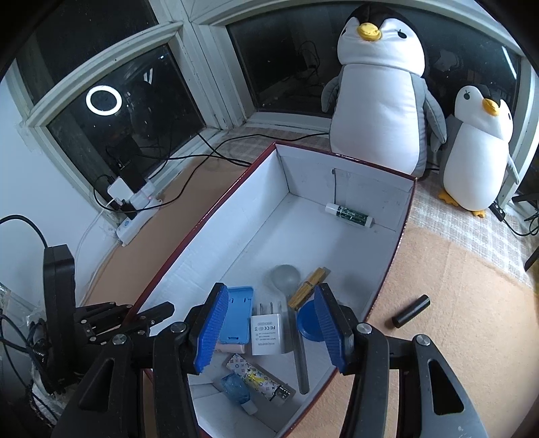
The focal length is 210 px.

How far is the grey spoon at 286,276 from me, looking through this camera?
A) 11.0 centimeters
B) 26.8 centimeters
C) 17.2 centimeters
B
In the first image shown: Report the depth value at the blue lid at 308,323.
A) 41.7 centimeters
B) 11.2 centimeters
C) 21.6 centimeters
C
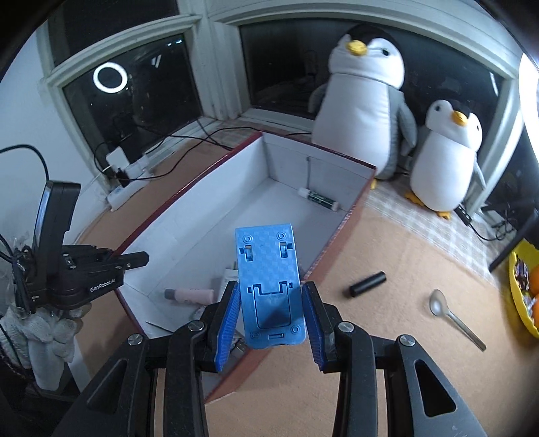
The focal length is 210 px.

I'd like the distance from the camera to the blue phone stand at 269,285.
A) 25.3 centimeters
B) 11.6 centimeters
B
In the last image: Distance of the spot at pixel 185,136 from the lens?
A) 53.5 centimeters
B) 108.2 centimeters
A
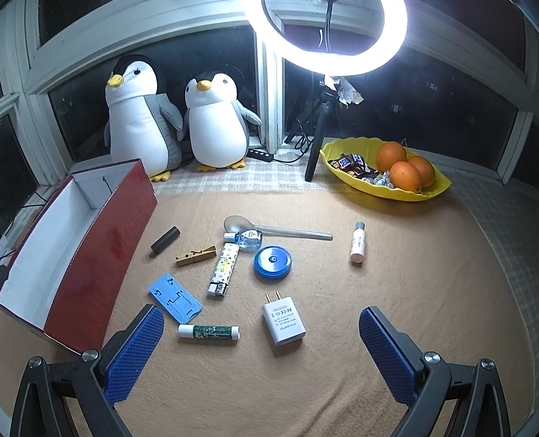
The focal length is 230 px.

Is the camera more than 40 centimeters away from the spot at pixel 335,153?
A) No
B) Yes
B
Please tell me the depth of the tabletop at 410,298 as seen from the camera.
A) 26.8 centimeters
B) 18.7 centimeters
A
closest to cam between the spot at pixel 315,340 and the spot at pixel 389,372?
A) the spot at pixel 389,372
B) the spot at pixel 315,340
A
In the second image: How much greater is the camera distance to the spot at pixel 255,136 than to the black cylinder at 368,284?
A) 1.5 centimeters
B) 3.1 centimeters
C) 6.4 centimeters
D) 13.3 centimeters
C
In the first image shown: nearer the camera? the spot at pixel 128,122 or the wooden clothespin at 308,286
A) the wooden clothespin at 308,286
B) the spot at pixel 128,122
A
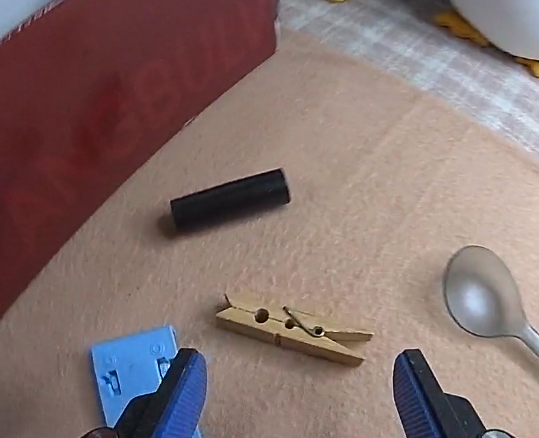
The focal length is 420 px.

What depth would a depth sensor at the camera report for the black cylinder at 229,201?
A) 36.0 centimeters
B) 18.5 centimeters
B
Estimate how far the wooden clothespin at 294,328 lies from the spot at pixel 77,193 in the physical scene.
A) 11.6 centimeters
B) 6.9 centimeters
A
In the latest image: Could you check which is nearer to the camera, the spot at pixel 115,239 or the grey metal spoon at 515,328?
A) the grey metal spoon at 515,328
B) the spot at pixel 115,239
A
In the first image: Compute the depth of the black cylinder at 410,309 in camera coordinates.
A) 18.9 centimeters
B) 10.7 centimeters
A
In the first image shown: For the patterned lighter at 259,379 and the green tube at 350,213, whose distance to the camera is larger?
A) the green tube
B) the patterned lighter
A
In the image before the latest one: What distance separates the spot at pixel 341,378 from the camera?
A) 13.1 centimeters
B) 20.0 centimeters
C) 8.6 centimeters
B
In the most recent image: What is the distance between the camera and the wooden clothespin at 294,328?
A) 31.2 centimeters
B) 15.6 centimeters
B
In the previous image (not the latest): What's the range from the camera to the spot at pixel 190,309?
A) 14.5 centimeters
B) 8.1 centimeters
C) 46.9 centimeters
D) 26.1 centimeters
D
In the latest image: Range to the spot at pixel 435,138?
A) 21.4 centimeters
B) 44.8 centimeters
A
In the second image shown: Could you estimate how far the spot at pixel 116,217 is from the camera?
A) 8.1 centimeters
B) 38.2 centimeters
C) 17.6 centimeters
B
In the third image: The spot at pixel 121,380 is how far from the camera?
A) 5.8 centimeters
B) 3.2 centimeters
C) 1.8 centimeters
A
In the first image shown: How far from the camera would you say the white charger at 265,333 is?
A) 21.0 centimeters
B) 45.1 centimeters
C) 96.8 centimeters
A
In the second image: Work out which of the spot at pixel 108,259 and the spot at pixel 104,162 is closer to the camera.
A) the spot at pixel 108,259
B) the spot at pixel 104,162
A
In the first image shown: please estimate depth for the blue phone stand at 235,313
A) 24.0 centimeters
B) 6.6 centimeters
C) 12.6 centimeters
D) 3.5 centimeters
A
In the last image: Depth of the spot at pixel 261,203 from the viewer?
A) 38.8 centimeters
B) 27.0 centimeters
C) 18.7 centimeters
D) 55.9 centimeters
C
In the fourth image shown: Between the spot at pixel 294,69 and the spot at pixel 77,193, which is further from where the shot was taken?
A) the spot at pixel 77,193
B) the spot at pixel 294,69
B
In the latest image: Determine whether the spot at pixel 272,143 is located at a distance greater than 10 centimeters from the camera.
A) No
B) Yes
B
